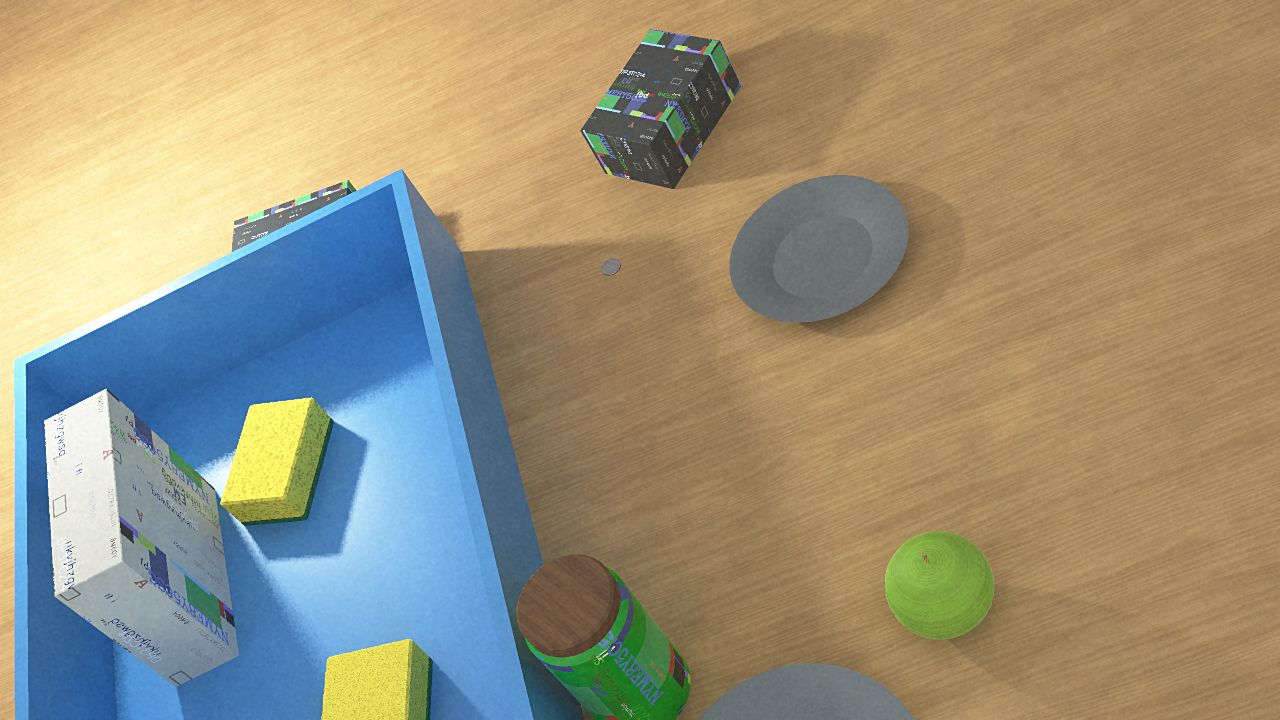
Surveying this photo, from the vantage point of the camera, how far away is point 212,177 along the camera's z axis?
1800 mm

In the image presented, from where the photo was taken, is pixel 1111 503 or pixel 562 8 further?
pixel 562 8

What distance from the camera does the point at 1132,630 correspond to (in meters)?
1.132

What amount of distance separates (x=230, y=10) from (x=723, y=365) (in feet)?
2.934

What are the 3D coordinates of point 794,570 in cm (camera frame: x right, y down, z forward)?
(11.4, 15.5, 125.5)

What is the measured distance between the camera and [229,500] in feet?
4.771

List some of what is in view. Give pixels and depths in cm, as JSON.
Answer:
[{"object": "box", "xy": [137, 540], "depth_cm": 132.2}, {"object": "plate", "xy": [819, 248], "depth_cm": 142.2}]

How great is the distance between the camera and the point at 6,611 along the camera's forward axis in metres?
1.538

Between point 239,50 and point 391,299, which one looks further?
point 239,50

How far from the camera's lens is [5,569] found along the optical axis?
1.571 meters

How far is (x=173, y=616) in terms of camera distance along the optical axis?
1.343 m

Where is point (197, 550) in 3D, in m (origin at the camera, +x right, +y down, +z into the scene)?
(-0.370, 0.159, 1.423)

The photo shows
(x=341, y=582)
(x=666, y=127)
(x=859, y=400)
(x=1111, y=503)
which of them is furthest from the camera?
(x=666, y=127)

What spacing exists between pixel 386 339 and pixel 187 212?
0.358 m

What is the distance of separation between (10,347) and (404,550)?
1.987 ft

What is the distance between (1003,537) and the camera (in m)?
1.207

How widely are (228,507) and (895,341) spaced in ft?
1.916

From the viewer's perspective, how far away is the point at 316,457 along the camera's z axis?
1484mm
